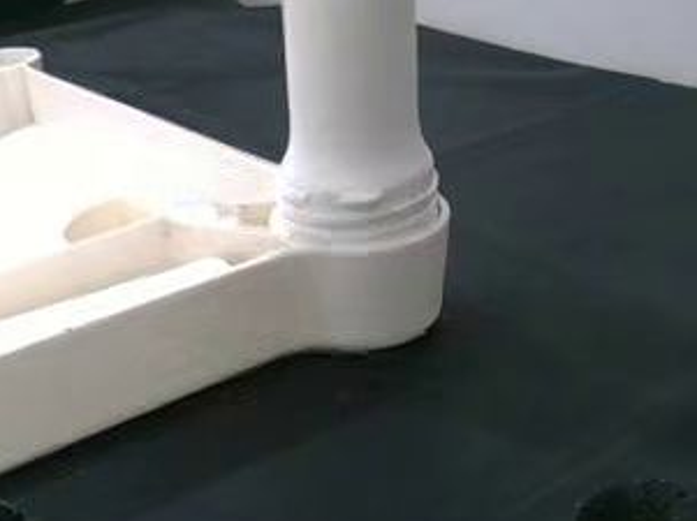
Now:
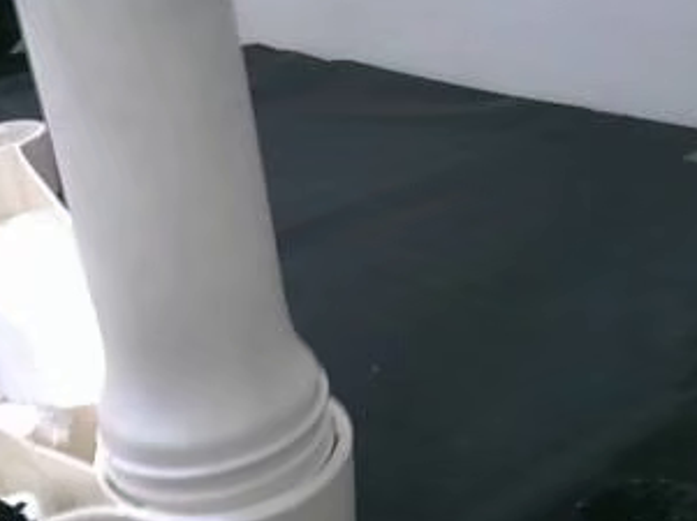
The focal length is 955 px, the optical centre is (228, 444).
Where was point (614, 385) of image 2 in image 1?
[679, 340]
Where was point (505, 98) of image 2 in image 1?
[568, 67]
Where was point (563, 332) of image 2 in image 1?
[628, 288]
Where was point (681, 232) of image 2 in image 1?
out of view
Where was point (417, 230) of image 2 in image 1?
[479, 187]
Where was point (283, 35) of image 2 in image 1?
out of view
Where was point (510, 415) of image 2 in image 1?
[574, 363]
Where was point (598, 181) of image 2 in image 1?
[663, 150]
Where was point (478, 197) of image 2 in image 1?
[540, 160]
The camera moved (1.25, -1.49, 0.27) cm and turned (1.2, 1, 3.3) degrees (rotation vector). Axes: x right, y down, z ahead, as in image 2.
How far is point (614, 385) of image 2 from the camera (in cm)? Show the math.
In image 1: (679, 340)
Lens distortion: small
Corrected for the turn = (679, 340) rotated by (-1.2, -1, -3.3) degrees = (652, 336)
Shift in y = 336 - 385 = -49 px
Pixels from centre = 336 - 444 = -108 px
Depth = (focal length * move down - pixels from centre * move ahead) / shift = (955 * (-1.49) - (-108) * 0.27) / (-49) = (-1422.95 - (-29.16)) / (-49) = -1393.79 / (-49) = 28.4 cm
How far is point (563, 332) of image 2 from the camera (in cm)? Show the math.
In image 1: (628, 288)
Lens distortion: small
Corrected for the turn = (628, 288) rotated by (-1.2, -1, -3.3) degrees = (598, 287)
Shift in y = 287 - 332 = -45 px
Pixels from centre = 287 - 444 = -157 px
Depth = (focal length * move down - pixels from centre * move ahead) / shift = (955 * (-1.49) - (-157) * 0.27) / (-45) = (-1422.95 - (-42.39)) / (-45) = -1380.56 / (-45) = 30.7 cm
